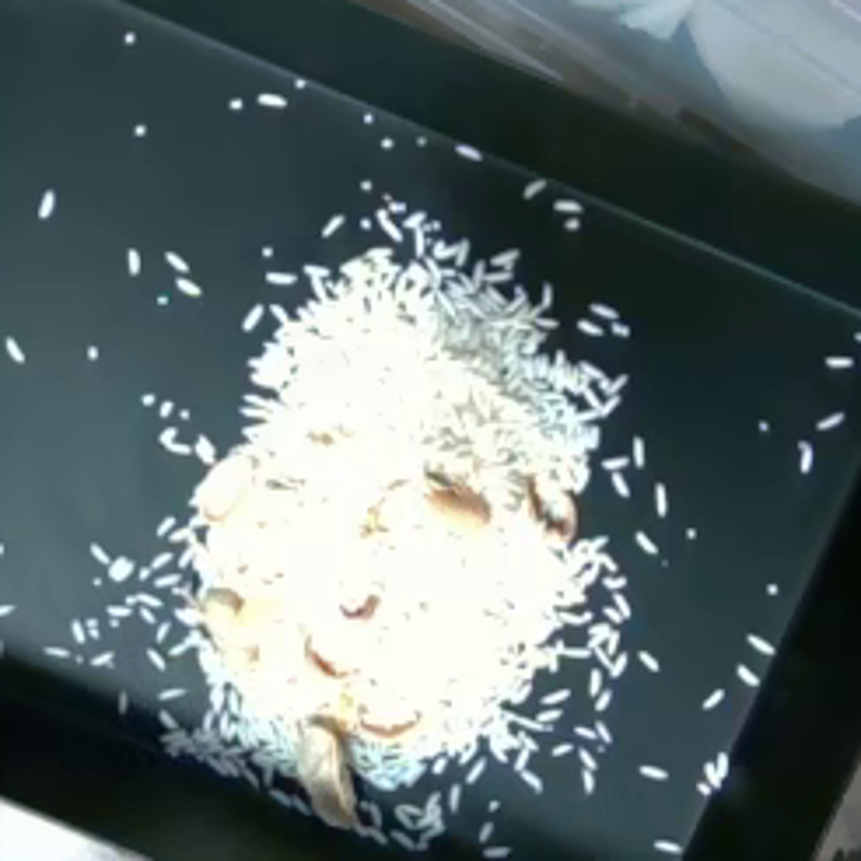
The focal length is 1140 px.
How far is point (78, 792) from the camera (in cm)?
26.4
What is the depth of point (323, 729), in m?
0.28
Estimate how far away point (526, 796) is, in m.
0.28
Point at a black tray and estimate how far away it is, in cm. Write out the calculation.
Pixel: (26, 26)
Edges: (143, 851), (468, 54)
Size in the image = √((468 - 143)² + (851 - 54)²) = 861 px
Actual size ≈ 19.2 cm
Depth = focal length · actual size / size in the image = 1140 · 19.2 / 861 = 25.4 cm
